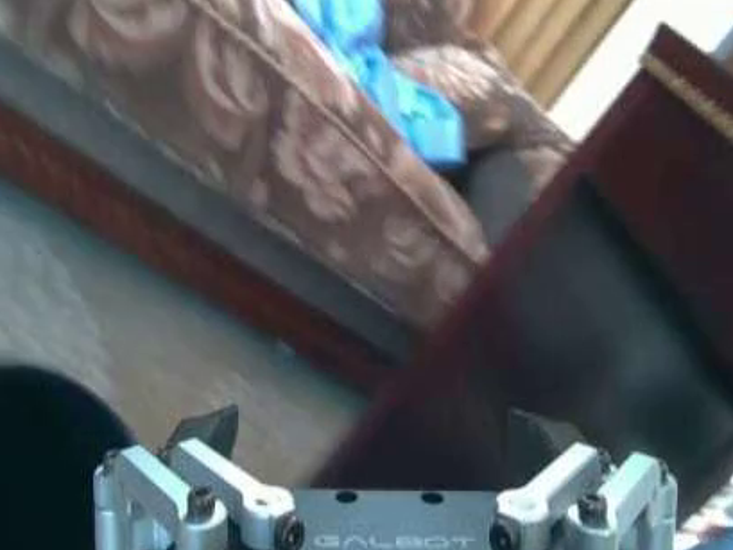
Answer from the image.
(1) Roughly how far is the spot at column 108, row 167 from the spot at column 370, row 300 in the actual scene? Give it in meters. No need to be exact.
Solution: approximately 0.57 meters
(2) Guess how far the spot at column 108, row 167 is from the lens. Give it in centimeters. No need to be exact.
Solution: approximately 90 centimeters
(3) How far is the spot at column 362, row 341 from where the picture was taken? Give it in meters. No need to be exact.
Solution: approximately 1.33 meters
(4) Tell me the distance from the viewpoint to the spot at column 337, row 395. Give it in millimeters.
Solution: approximately 1446 millimeters
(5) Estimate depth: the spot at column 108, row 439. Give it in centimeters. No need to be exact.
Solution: approximately 51 centimeters
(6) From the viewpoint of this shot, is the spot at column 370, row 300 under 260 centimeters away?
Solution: yes
